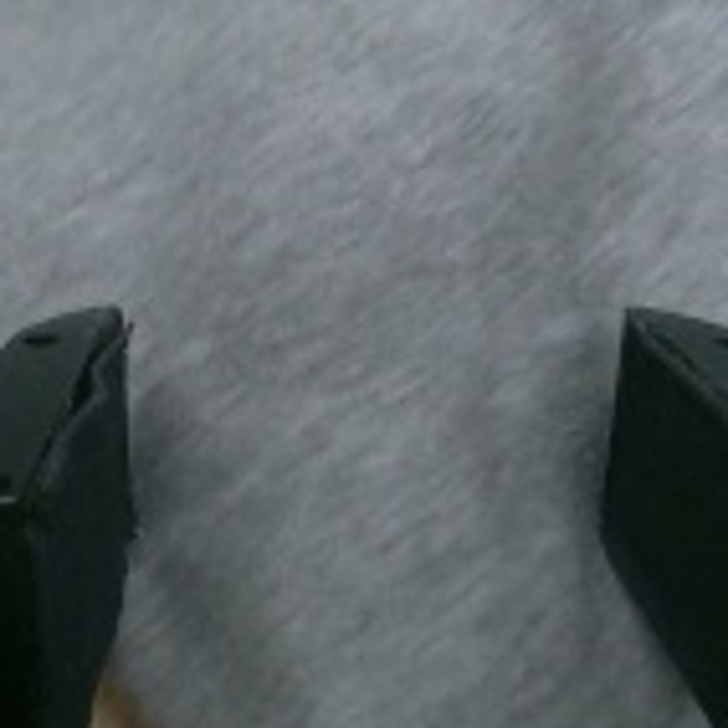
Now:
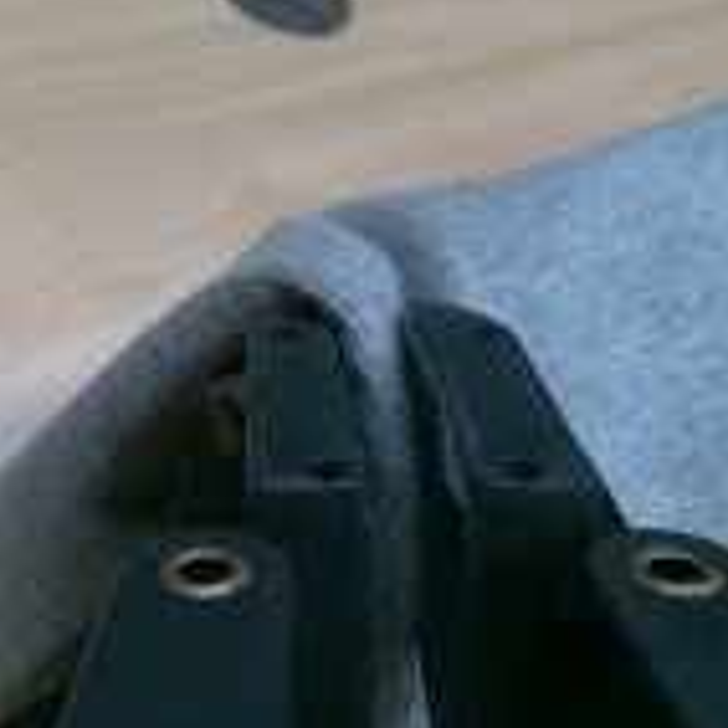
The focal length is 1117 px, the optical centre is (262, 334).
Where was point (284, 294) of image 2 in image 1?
moved
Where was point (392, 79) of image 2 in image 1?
out of view
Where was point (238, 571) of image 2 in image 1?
on the gripper
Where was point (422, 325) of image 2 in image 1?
on the gripper
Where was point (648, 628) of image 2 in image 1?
on the gripper
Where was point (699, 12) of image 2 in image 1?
out of view
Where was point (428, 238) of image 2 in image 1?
moved
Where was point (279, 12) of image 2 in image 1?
out of view
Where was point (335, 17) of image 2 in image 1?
out of view
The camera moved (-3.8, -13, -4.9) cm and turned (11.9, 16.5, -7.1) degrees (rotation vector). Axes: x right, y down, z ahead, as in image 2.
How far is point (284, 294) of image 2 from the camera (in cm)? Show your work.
In image 1: it moved, so can't triangulate
Depth ≈ 10.9 cm
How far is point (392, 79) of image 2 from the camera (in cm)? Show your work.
In image 1: out of view, so can't triangulate
Depth ≈ 36.5 cm
